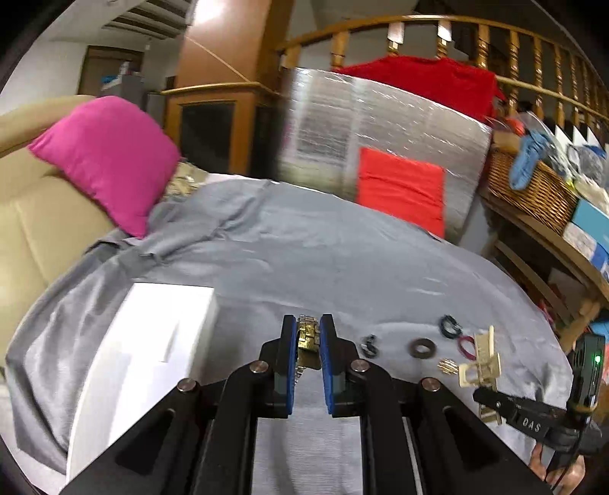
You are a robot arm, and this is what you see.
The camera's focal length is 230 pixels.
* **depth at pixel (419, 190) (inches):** 33.8
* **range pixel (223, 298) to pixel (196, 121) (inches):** 32.3
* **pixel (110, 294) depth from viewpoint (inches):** 12.4
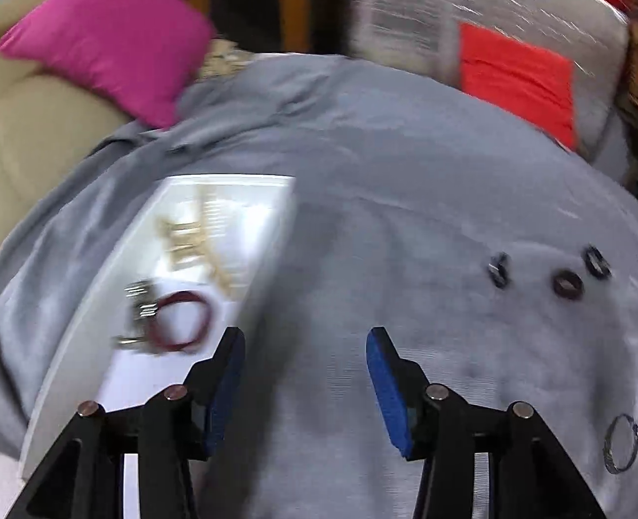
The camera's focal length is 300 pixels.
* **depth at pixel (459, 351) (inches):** 8.2
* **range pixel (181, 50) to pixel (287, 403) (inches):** 22.8
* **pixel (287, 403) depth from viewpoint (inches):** 7.2
